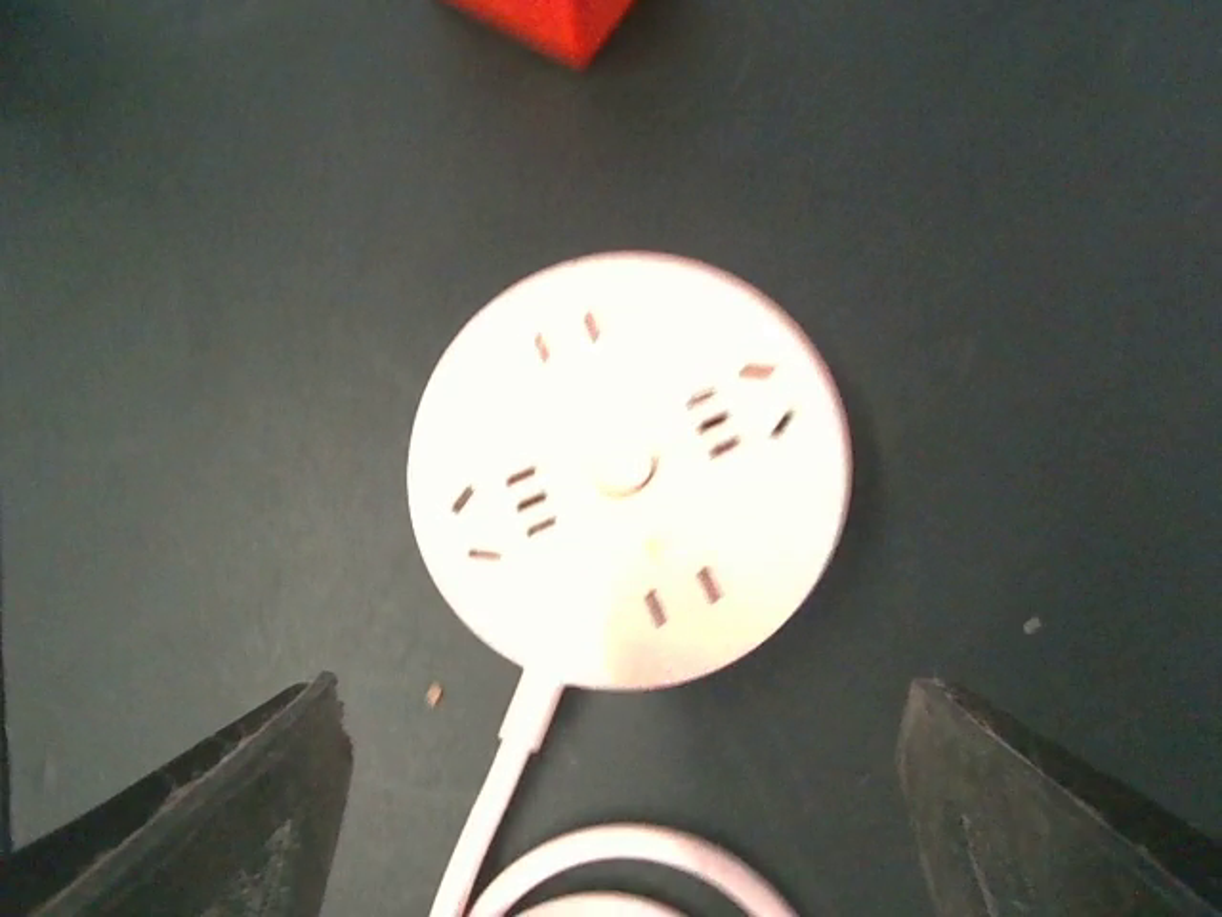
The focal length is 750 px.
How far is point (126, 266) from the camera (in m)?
0.22
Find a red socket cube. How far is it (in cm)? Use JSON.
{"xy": [566, 29], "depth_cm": 20.9}
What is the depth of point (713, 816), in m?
0.18
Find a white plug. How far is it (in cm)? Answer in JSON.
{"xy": [631, 459], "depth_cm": 17.0}
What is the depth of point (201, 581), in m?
0.20
